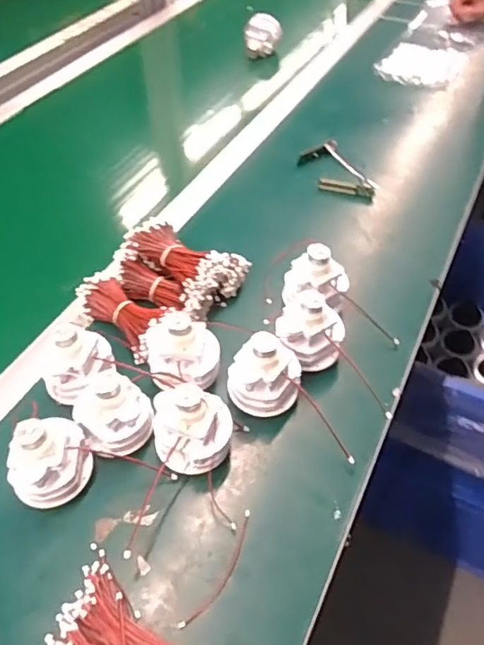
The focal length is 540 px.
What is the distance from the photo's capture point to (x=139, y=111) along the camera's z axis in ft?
5.199

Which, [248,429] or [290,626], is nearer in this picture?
[290,626]

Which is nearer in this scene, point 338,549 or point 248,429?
point 338,549

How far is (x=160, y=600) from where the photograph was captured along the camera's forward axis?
44.6 centimetres

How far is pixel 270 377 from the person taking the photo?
517 mm

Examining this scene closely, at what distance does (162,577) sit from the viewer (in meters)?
0.460

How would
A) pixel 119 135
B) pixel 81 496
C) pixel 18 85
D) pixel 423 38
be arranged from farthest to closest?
1. pixel 119 135
2. pixel 423 38
3. pixel 18 85
4. pixel 81 496

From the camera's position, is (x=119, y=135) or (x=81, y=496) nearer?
(x=81, y=496)

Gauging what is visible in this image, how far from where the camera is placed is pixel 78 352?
52.8 centimetres

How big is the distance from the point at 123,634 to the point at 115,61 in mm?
1479

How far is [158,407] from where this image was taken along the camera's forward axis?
489 mm

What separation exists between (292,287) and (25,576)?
0.386 metres

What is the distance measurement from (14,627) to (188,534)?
0.151 meters

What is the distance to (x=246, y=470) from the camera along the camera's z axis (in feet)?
1.692

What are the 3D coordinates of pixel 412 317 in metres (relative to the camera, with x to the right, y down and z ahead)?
(0.200, -0.006, 0.638)

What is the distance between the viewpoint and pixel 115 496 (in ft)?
1.660

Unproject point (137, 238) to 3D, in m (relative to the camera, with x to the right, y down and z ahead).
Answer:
(-0.124, -0.100, 0.630)

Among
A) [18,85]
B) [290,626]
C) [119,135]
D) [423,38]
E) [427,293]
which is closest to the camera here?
[290,626]

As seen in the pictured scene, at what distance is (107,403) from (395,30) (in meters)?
1.154

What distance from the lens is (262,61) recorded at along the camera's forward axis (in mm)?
1149

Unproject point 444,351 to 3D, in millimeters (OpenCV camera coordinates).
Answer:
(401, 56, 1083)

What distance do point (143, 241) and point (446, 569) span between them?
85.6 cm

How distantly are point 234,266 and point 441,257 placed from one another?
281mm
